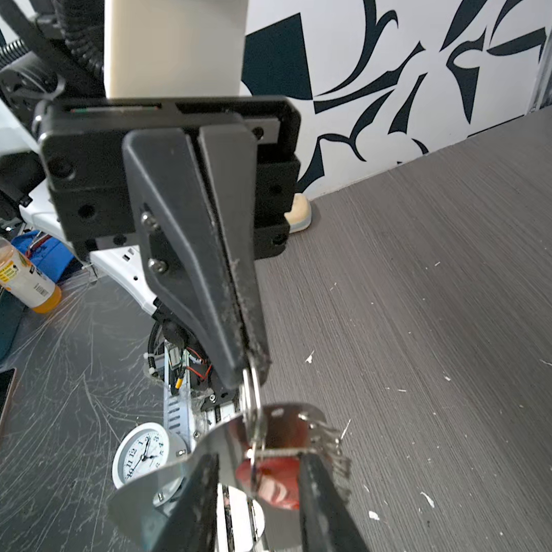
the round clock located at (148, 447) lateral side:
Left
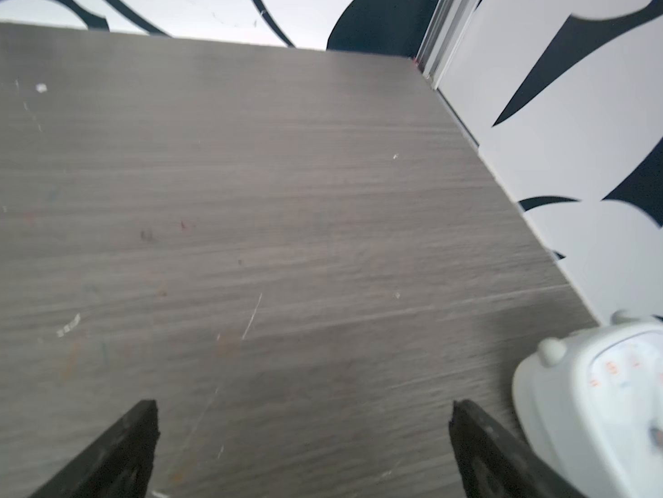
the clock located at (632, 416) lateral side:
Right
